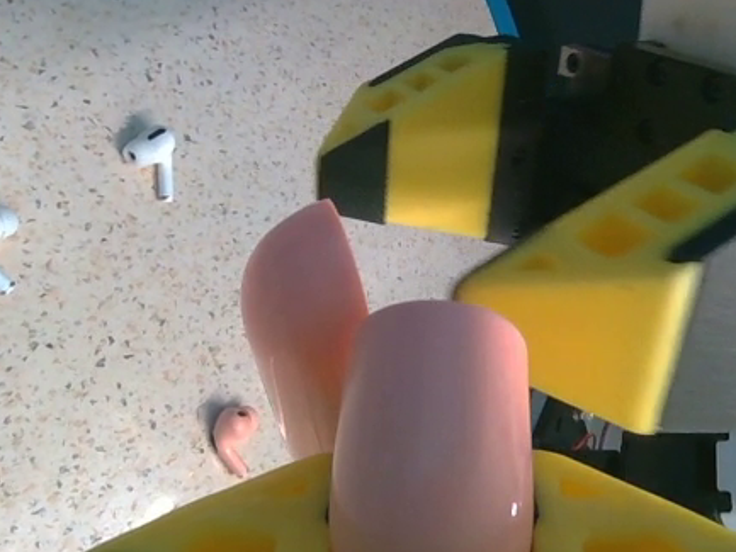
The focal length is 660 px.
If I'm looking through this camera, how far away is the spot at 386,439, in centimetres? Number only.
6.3

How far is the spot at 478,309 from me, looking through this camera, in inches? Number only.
2.8

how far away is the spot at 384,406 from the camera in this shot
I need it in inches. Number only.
2.6

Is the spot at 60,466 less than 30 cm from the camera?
yes

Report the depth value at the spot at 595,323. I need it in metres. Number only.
0.107

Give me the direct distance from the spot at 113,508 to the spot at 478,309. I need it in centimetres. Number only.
23.8

